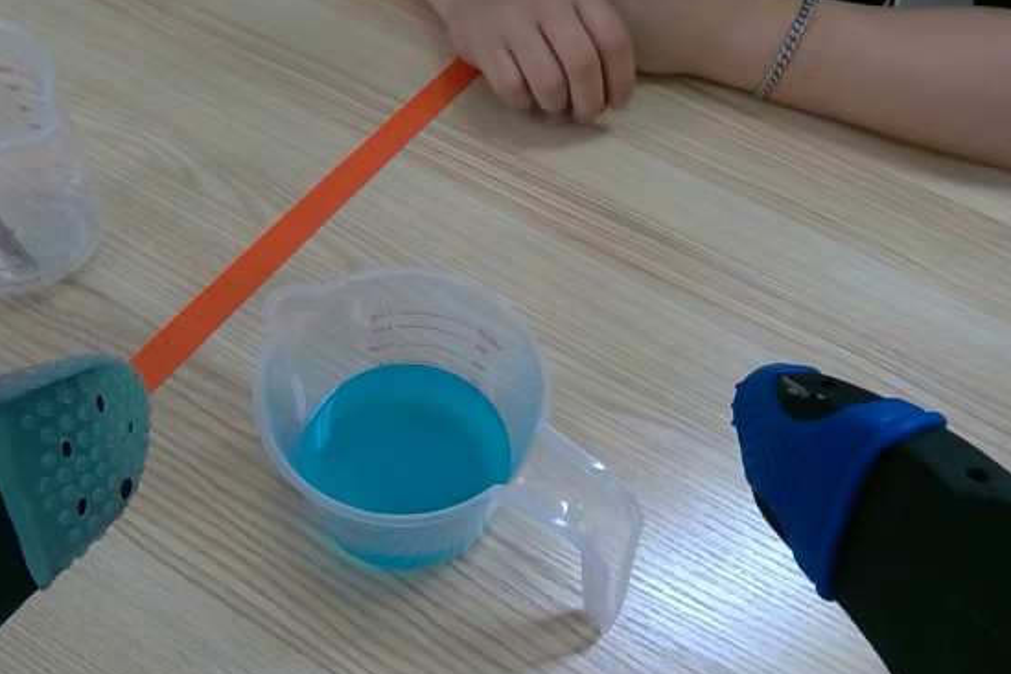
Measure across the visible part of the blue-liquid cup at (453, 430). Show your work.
Physical span: about 11.6 cm
Edge pixels: (258, 376), (613, 475)
Span in pixels = sqrt((613 - 258)^2 + (475 - 376)^2) = 369 px
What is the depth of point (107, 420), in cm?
9.9
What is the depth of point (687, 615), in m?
0.287
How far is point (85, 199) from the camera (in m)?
0.320
